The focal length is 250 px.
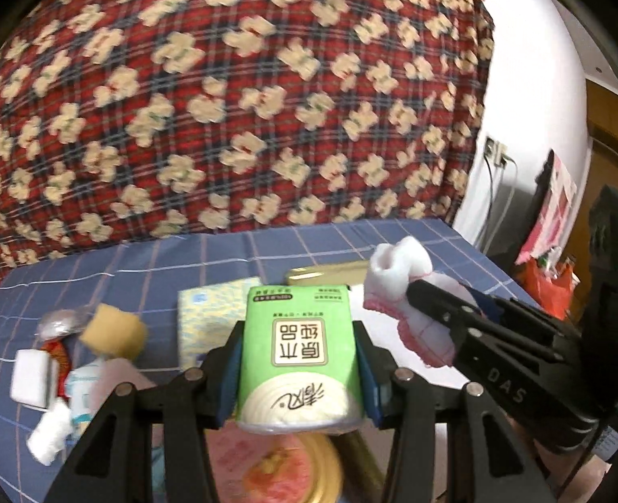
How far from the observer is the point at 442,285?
0.145 m

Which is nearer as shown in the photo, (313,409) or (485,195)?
(313,409)

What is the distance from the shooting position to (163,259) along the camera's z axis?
352 millimetres

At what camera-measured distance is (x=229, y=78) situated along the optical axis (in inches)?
11.56

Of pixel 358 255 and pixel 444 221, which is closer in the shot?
pixel 358 255

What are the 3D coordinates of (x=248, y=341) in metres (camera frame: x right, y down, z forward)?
(-0.025, 0.037, 0.094)

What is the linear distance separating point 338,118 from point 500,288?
0.459 meters

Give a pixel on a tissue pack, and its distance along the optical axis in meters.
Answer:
[300, 352], 0.090 meters

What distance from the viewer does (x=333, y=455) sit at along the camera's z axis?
122 mm

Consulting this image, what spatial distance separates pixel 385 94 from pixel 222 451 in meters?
0.579

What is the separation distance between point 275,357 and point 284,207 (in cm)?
41.5

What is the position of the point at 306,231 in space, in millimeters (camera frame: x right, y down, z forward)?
(-4, -39, 485)

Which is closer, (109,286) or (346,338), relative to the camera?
(346,338)

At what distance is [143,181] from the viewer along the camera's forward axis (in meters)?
0.326

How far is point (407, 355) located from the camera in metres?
0.245

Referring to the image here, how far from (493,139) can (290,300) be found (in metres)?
0.896

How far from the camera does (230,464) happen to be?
4.06 inches

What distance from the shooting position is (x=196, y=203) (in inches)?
15.57
